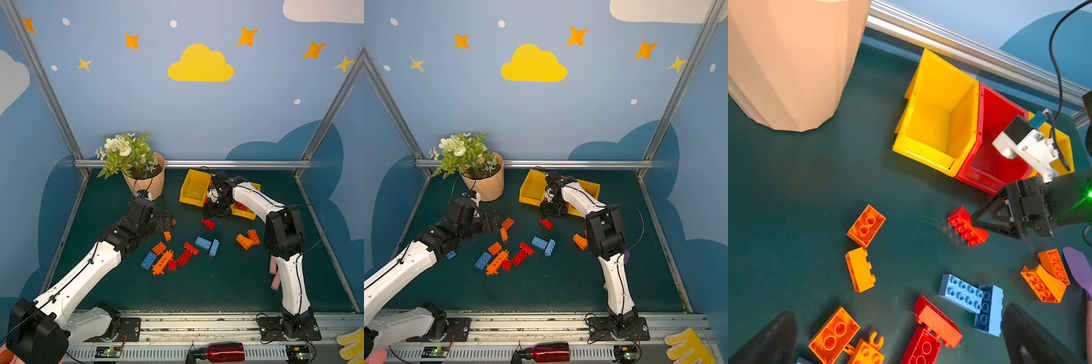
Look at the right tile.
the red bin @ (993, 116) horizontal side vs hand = right
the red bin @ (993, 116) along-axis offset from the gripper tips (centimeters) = 39.0
